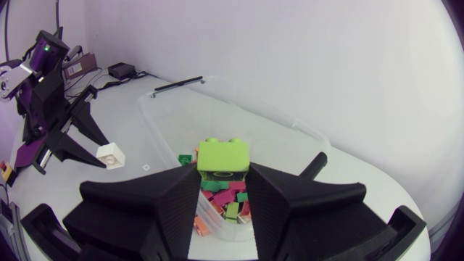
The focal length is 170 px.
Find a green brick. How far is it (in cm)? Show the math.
Pixel: (222, 157)
Opposite edges: (197, 159), (249, 159)
Size in pixels = 249 - 197 = 52 px
Physical size ≈ 3.0 cm
Depth = focal length × physical size / size in pixels = 170 × 3.0 / 52 = 9.8 cm
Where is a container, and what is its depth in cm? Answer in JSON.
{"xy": [275, 130], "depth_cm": 28.4}
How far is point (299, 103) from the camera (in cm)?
47.1
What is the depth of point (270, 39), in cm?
42.8
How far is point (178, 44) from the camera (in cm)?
63.1
